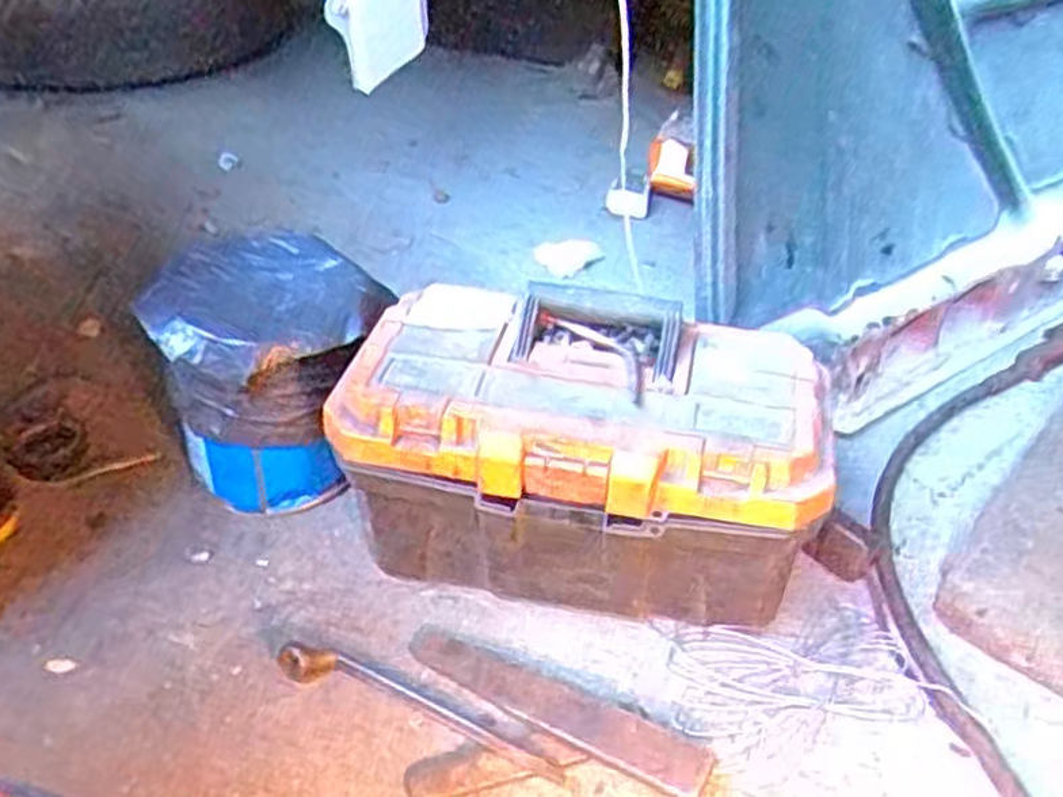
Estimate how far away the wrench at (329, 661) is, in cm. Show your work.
Edges: (277, 657), (562, 768)
True size across the view: about 23.2 cm
Apparent size = sqrt((562 - 277)^2 + (768 - 657)^2) = 306 px
Focal length: about 920 px
Depth = focal length * true size / apparent size = 920 * 23.2 / 306 = 69.8 cm
